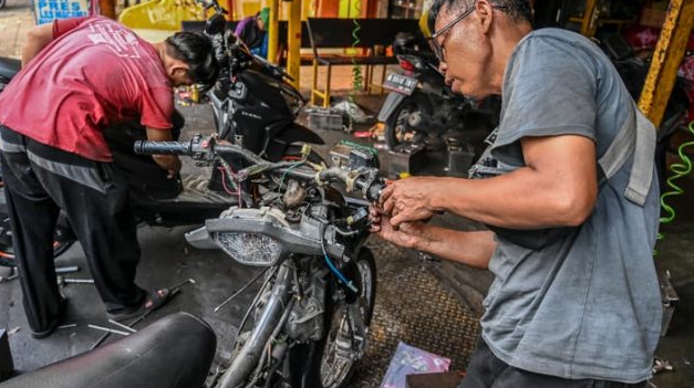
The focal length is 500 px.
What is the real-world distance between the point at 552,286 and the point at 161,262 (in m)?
3.05

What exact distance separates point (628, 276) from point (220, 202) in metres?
2.91

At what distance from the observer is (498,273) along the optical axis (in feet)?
4.80

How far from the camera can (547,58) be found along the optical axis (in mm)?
1138

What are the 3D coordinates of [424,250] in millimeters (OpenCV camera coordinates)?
(275, 201, 1783)

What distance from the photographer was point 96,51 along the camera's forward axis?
249 centimetres

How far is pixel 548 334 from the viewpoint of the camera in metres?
1.33

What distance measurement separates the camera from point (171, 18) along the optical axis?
10.1 metres

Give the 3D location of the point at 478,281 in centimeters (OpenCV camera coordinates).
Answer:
(97, 64, 369)

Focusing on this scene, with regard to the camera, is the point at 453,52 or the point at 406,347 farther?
the point at 406,347

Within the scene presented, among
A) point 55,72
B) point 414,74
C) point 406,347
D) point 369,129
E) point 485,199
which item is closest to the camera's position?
point 485,199

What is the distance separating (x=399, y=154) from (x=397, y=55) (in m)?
1.37

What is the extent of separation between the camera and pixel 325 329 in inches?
80.8

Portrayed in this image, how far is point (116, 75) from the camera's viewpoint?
250 centimetres

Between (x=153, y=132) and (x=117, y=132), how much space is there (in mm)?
797

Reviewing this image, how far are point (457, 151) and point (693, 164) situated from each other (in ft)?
9.35

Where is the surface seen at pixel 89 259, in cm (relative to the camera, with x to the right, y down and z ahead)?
(-145, 37, 276)

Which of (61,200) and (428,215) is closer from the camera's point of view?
(428,215)

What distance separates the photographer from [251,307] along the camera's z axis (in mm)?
1993

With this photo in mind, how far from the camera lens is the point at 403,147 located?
225 inches

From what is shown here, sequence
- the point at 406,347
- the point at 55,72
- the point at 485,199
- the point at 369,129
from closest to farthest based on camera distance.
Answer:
the point at 485,199, the point at 55,72, the point at 406,347, the point at 369,129

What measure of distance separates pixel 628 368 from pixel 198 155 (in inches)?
61.6
